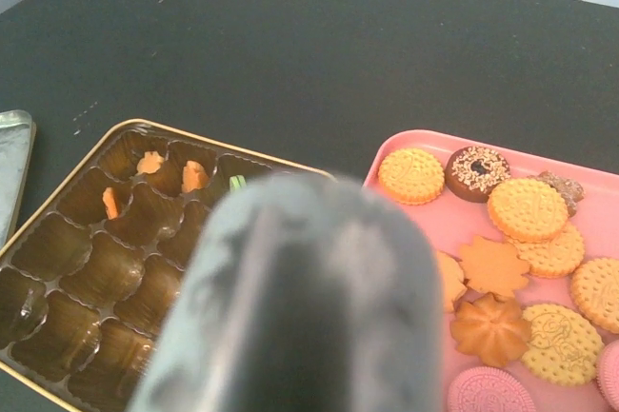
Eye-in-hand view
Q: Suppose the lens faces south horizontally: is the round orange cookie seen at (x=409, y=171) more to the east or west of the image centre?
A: west
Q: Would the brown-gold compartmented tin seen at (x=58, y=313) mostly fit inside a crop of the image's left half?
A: yes
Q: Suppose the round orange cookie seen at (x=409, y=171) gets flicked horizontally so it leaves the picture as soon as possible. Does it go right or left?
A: right
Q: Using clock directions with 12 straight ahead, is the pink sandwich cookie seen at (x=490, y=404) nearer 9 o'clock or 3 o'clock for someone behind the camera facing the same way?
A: 3 o'clock
